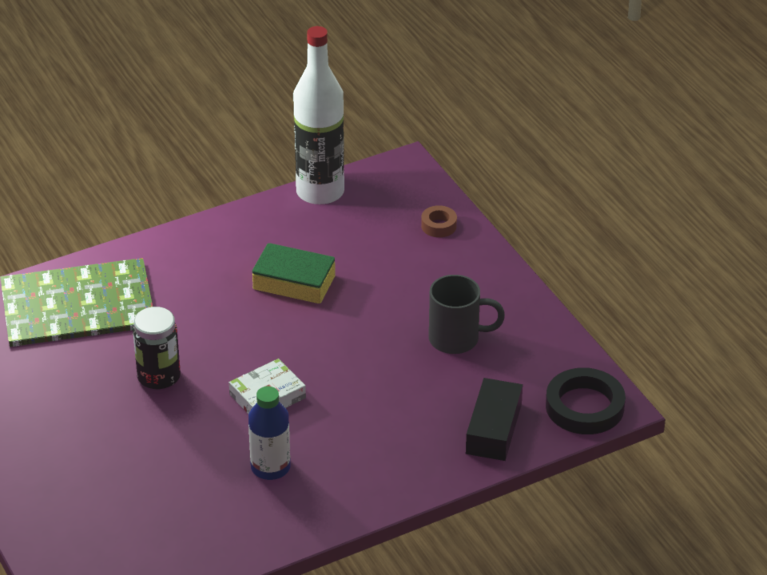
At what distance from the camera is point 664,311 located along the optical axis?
4422mm

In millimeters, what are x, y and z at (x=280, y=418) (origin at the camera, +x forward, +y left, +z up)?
(3063, 138, -176)

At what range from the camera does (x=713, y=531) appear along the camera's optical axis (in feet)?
13.08

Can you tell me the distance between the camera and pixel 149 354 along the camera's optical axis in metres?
3.21

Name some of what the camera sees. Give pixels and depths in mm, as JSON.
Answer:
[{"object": "box", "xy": [268, 377], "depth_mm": 3238}]

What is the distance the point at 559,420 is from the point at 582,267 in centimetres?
135.3

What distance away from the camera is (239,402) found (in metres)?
3.23

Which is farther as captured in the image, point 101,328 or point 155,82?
point 155,82

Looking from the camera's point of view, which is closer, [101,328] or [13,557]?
[13,557]

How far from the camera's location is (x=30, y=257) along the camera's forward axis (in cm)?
453.6

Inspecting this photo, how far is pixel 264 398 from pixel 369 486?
7.85 inches

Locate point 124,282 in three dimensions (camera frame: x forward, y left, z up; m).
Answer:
(3.415, 0.389, 0.008)

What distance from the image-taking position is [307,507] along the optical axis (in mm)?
3084

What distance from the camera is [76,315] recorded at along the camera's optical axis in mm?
3359

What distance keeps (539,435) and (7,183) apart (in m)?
1.87

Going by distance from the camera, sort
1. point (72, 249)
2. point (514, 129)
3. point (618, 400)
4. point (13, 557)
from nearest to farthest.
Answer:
1. point (13, 557)
2. point (618, 400)
3. point (72, 249)
4. point (514, 129)

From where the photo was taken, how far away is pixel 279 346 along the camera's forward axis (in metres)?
3.33

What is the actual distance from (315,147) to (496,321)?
42.2cm
